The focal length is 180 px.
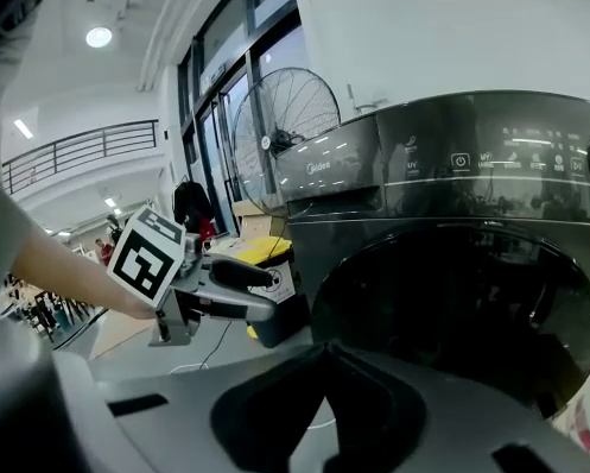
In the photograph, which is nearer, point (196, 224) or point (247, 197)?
point (247, 197)

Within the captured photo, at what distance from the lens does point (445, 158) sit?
141 millimetres

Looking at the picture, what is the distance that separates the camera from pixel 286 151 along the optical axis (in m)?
0.318

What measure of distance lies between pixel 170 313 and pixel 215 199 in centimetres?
325.0

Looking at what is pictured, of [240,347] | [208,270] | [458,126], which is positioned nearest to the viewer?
[458,126]

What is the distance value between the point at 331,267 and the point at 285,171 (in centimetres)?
19.6

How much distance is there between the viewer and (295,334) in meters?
1.000

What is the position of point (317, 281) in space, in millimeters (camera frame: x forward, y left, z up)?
(348, -44, -89)

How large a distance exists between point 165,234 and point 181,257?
0.037 meters

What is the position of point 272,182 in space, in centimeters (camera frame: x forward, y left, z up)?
(195.1, 25.1, 58.8)

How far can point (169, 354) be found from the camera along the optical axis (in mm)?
997

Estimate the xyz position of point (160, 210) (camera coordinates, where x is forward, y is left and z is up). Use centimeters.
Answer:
(425.1, 349.0, 71.6)

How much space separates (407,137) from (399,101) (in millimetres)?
864

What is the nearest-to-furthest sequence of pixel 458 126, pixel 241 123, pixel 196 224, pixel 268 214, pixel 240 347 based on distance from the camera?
pixel 458 126 < pixel 240 347 < pixel 268 214 < pixel 241 123 < pixel 196 224

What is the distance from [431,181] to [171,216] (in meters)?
5.371

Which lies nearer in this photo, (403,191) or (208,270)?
(403,191)

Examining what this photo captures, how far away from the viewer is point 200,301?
7.37 inches

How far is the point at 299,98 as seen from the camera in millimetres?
1390

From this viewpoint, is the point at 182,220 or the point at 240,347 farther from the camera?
the point at 182,220

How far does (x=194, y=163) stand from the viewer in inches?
138.15

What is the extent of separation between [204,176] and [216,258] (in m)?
3.322

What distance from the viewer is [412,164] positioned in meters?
0.169

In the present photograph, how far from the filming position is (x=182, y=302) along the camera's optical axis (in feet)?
0.583
